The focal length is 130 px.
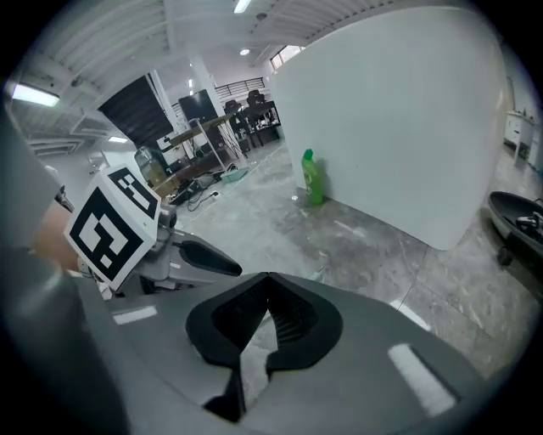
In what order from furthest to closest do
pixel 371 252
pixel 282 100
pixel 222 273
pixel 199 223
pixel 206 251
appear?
1. pixel 199 223
2. pixel 282 100
3. pixel 371 252
4. pixel 206 251
5. pixel 222 273

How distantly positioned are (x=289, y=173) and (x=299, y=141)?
0.395 meters

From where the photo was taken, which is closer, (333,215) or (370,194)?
(370,194)

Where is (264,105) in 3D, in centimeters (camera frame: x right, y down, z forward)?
(-15.0, -221.2, 210.9)

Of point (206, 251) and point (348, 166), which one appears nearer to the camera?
point (206, 251)

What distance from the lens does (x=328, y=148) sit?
1.275ft

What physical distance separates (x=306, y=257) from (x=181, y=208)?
1.249m

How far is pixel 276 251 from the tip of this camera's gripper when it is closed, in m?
0.322

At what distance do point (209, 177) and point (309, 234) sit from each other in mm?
1284

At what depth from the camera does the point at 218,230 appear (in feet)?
2.059

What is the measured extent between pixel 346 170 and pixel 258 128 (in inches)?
106.14

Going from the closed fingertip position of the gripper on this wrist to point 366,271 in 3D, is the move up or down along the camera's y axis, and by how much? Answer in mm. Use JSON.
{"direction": "down", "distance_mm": 89}

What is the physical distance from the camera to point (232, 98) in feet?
8.709

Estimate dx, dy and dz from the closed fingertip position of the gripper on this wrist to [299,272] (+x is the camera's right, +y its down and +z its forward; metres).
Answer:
(0.084, 0.106, 0.231)

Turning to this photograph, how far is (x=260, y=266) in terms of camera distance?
39.3 centimetres

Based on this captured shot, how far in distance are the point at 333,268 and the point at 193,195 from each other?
1.447 metres

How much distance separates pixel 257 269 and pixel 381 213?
1.446 ft

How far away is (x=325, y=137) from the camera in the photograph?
14.65 inches

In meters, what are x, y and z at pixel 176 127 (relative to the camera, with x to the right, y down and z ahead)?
(-2.006, -1.877, 2.014)

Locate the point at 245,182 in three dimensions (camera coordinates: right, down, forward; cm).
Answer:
(-21.9, -28.1, 104.4)

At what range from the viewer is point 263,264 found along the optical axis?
39.6cm

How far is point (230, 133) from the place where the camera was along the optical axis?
2.299 meters

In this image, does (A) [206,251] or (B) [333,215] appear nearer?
(A) [206,251]

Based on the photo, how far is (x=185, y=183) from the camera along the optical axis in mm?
1276

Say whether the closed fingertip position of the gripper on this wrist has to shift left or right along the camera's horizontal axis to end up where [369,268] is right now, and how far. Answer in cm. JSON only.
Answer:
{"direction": "right", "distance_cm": 25.8}

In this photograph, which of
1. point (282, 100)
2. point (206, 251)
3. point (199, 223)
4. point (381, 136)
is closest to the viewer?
point (206, 251)

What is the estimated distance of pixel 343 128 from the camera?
11.90 inches
